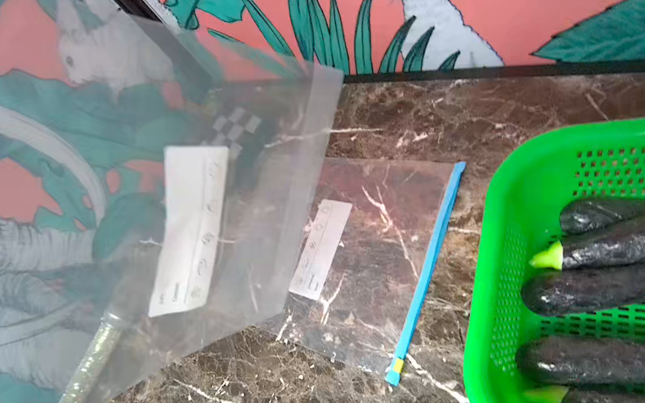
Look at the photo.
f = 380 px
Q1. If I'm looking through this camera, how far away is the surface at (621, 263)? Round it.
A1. 0.34 meters.

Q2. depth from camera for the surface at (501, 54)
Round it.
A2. 0.55 meters.

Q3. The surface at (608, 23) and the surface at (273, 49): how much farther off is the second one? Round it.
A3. 0.26 meters.

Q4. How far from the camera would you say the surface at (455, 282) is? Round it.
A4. 0.43 meters.

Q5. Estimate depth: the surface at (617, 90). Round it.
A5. 0.45 meters.

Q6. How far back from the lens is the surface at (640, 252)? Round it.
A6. 0.33 meters.

